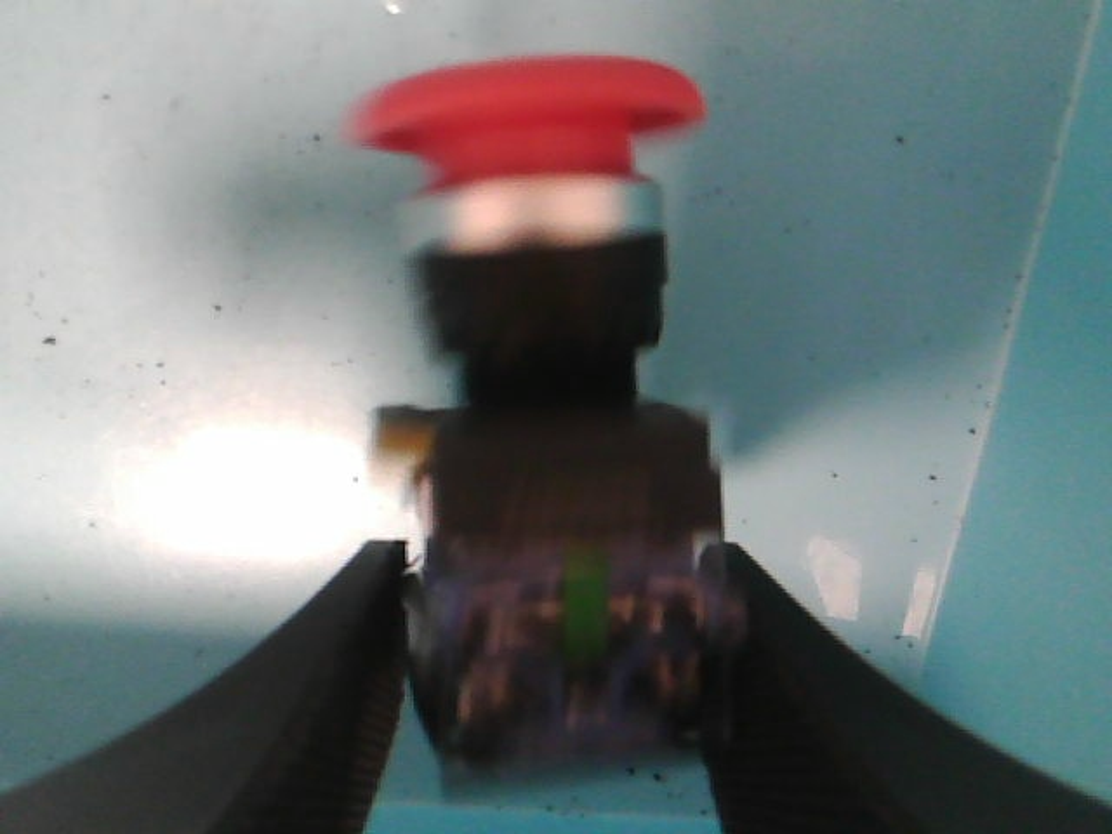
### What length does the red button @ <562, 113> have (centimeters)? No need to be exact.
Approximately 6 cm.

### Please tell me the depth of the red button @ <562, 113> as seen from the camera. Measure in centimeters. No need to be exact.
Approximately 10 cm.

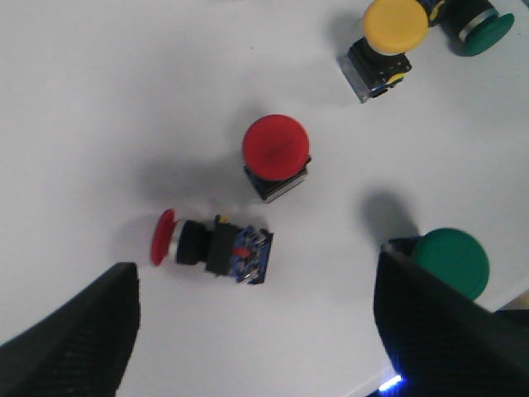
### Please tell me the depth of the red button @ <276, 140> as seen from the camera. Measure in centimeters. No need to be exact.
Approximately 23 cm.

